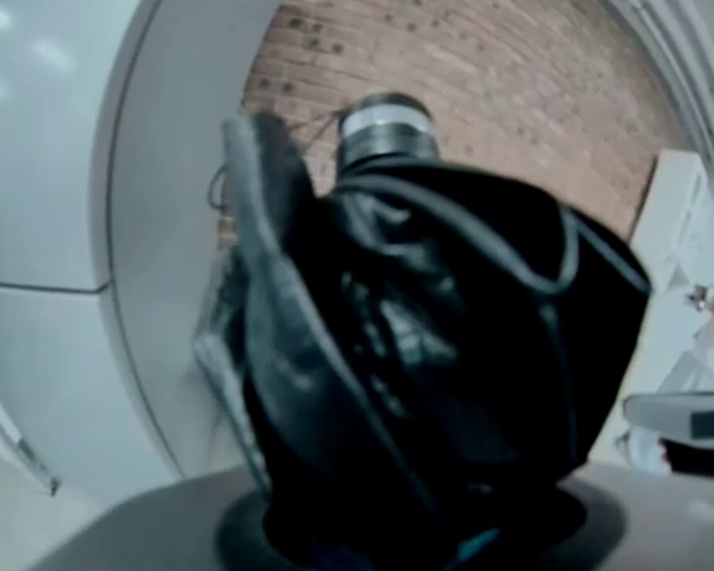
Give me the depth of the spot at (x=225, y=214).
About 807 mm.
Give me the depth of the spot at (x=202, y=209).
About 639 mm.
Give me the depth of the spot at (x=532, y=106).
About 742 mm.
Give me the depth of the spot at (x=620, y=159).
About 821 mm.
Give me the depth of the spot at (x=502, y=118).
About 762 mm.
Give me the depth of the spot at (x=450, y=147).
About 798 mm.
